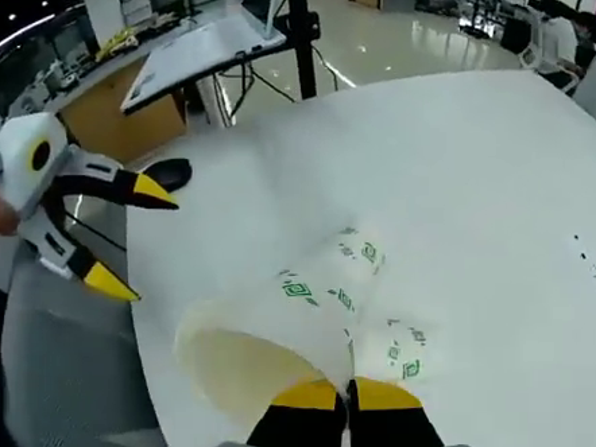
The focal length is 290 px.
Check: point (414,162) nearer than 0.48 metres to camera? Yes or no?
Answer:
Yes.
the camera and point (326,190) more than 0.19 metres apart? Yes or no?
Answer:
Yes.
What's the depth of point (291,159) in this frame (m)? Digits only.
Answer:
0.416
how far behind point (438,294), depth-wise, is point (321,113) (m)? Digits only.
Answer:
0.213
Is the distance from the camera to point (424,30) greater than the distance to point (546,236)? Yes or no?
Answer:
Yes.
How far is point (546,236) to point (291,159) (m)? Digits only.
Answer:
0.394
